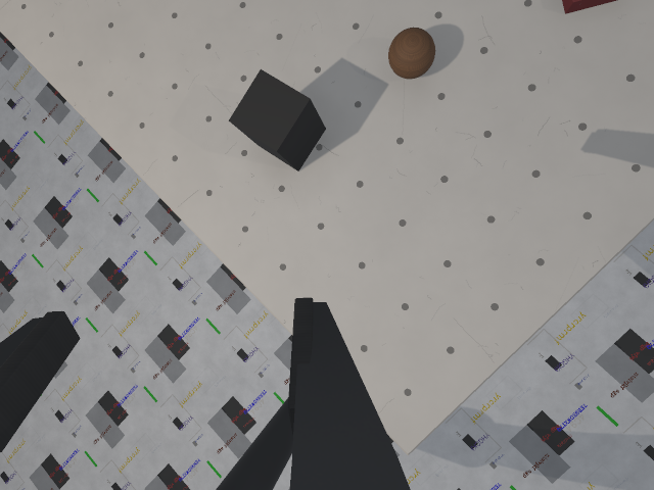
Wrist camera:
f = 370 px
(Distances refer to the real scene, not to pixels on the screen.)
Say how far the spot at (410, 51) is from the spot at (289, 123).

4.9 inches

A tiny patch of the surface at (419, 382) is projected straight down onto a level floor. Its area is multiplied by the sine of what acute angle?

90°

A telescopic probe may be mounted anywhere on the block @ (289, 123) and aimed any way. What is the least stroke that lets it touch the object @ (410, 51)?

3.2 inches

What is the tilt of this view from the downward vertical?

11°

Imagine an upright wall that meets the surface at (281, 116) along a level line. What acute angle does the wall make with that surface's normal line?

0°

